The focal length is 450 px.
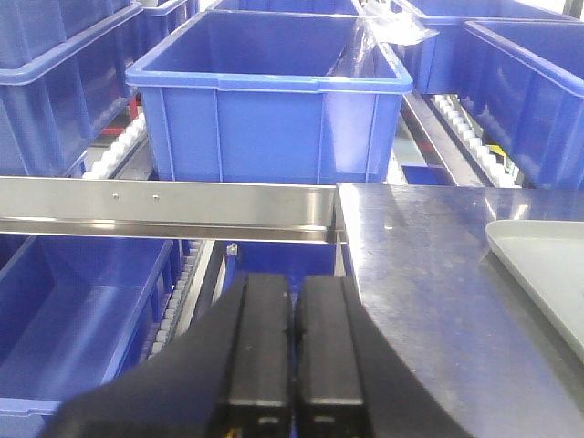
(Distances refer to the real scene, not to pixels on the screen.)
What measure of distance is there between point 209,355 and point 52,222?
657 millimetres

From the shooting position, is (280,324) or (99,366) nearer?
(280,324)

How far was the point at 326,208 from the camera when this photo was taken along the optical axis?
64.8cm

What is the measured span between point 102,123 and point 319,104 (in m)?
0.434

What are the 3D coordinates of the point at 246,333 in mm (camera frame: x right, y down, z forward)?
(-7, 27, 92)

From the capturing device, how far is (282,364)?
0.272 feet

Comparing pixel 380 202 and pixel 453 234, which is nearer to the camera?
pixel 453 234

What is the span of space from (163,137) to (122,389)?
1.825 ft

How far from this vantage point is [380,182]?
63.7cm

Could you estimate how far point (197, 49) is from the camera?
85.0 centimetres

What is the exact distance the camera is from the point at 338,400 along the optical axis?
73 mm

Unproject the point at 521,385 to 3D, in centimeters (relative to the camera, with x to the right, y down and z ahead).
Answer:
(16.0, 12.5, 30.5)

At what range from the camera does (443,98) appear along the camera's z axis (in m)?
1.031

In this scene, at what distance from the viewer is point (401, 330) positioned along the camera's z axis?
1.144 ft

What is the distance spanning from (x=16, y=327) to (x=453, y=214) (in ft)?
3.205

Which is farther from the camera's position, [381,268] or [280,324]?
[381,268]

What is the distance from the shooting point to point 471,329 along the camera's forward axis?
0.353m
